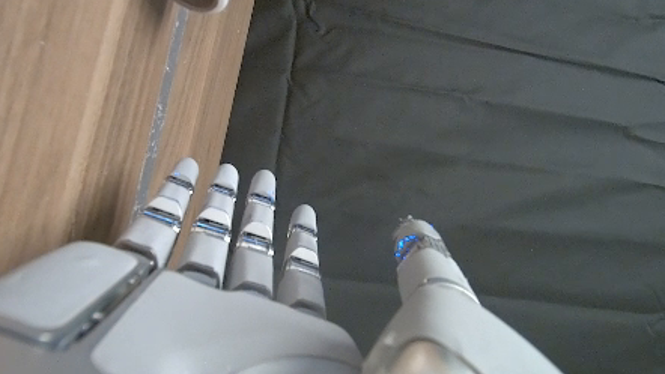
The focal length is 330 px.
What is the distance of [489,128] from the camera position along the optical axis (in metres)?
0.585

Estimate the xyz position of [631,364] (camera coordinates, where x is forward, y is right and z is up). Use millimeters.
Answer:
(608, 486, -275)

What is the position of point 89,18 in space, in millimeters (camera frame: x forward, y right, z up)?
(138, -106, 68)

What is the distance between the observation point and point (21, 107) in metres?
0.107

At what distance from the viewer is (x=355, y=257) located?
0.523 metres

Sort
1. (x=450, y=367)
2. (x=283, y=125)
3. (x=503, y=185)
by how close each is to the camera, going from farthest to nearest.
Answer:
(x=503, y=185), (x=283, y=125), (x=450, y=367)

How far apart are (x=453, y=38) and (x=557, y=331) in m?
0.468

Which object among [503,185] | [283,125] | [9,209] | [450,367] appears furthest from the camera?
[503,185]

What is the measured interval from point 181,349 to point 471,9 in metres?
0.658

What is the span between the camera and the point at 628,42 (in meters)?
0.647

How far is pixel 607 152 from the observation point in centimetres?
62.5

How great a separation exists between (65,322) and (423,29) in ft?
2.001

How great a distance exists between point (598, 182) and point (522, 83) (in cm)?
19.6

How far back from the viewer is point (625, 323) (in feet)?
2.005

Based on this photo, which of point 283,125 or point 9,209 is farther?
point 283,125

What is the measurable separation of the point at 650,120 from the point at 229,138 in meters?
0.691

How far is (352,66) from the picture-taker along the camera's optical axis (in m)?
0.547

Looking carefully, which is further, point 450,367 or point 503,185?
point 503,185

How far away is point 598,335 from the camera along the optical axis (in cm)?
59.9

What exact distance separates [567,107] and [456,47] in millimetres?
206

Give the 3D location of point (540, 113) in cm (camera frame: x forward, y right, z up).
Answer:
(60.6, 32.9, 10.6)

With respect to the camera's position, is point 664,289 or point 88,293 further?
point 664,289

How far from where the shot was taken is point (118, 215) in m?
0.191
